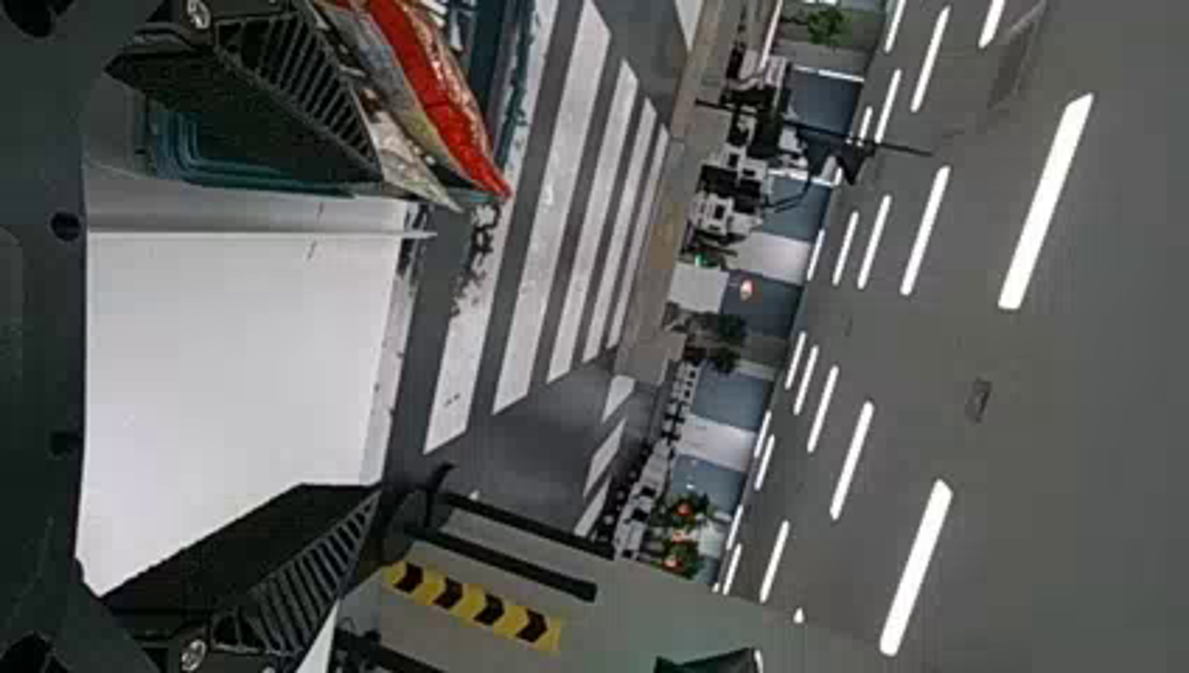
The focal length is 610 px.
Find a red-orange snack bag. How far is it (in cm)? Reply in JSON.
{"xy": [422, 105], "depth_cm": 34.2}
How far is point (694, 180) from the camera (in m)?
7.76
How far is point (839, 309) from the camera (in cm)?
940.3
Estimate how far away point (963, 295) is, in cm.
448.4
